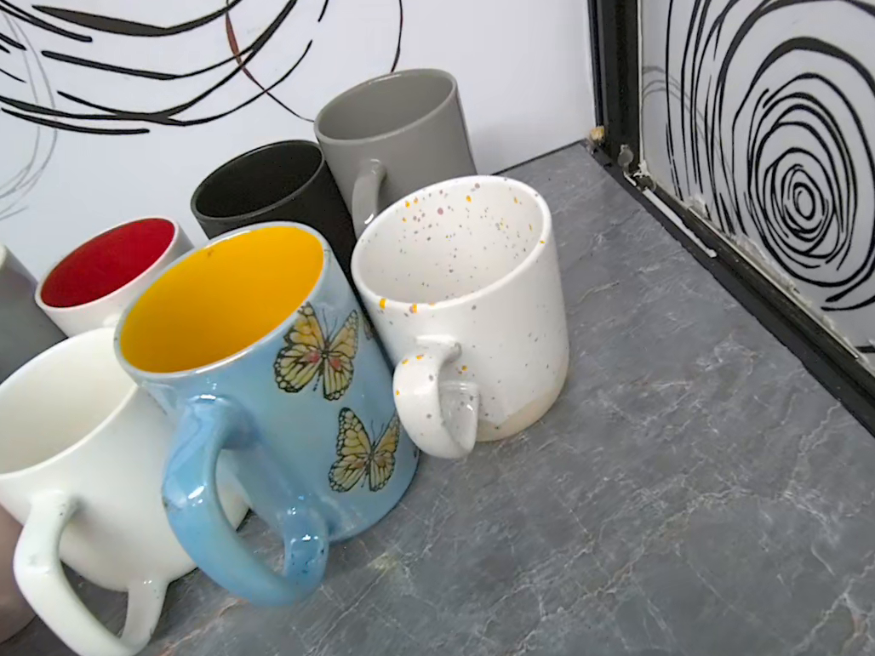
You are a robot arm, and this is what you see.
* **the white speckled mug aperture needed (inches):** 3.1
